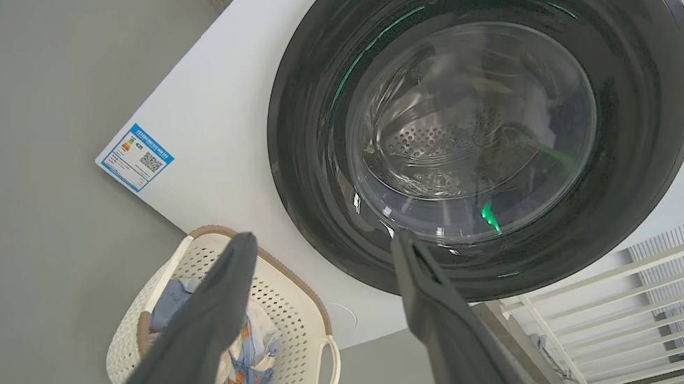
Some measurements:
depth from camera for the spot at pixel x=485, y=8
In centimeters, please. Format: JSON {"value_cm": 33.2}
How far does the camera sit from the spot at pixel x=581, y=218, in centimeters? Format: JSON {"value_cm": 44.2}
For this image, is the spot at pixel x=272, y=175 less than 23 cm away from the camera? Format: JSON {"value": false}
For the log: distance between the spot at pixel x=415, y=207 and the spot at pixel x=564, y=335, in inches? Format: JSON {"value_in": 67.5}
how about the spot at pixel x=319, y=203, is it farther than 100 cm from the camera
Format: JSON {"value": false}
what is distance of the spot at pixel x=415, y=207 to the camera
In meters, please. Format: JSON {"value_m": 0.524}
